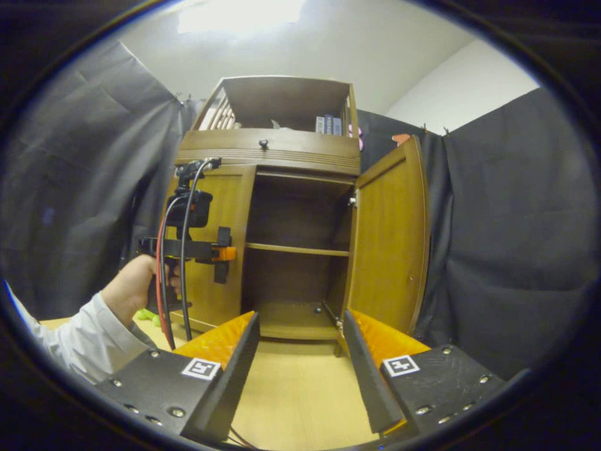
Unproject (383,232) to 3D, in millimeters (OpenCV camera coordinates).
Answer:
(161, 15, 366)

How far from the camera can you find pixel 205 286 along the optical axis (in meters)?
0.448

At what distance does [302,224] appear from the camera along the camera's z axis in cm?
84.5

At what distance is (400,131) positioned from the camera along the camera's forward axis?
111.7cm

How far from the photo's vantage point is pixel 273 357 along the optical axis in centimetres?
46.1

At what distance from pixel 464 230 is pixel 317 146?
968 mm

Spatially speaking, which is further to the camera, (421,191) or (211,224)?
(211,224)

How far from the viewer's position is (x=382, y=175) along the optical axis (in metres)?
0.390

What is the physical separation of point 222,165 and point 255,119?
65.9cm

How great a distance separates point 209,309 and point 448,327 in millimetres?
1165

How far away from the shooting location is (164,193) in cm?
76.3

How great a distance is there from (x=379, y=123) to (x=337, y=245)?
1.046m

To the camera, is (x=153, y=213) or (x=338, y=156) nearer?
(x=338, y=156)

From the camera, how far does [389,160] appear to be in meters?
0.354

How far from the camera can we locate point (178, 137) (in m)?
0.806

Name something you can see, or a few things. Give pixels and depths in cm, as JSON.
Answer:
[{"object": "wooden shoe cabinet", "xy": [273, 156], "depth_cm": 50.0}]

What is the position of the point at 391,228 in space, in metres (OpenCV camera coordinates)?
(0.166, 0.006, 0.339)

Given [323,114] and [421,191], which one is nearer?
[421,191]
